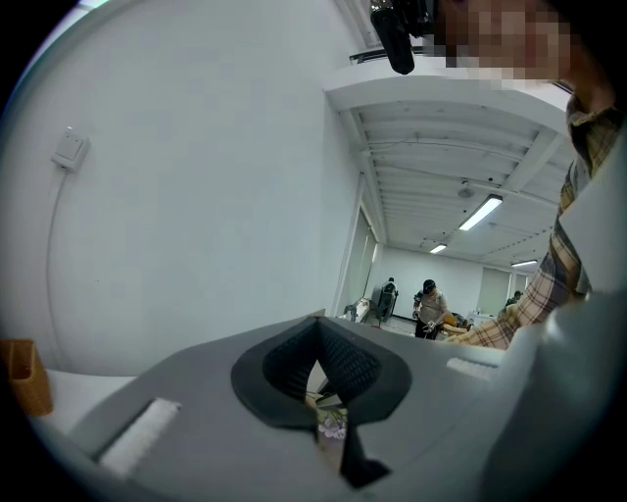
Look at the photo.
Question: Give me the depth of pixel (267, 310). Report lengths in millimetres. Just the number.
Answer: 742

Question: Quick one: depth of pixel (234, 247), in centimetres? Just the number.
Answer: 53.7

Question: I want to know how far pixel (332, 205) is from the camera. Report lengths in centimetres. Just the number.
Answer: 122.2

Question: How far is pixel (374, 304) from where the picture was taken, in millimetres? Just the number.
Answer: 4776

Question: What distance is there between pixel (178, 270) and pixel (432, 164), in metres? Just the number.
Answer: 2.392

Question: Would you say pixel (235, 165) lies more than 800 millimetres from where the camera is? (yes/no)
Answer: no

